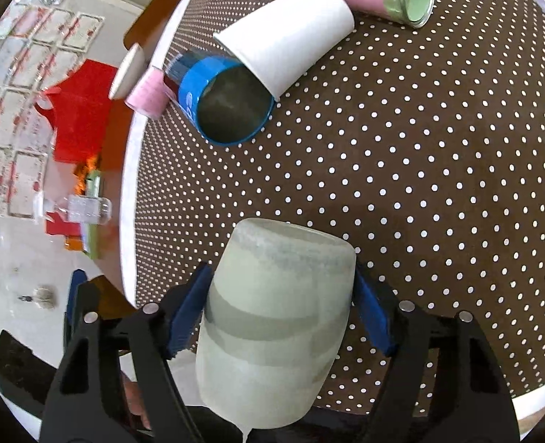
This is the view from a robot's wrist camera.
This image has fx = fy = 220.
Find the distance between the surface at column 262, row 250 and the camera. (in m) 0.087
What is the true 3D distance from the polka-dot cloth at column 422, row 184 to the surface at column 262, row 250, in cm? 9.3
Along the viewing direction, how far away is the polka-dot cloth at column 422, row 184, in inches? 4.0
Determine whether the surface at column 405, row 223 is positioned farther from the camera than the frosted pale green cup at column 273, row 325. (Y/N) Y.
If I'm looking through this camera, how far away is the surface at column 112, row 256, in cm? 40.0
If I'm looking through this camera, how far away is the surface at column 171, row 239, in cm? 23.3
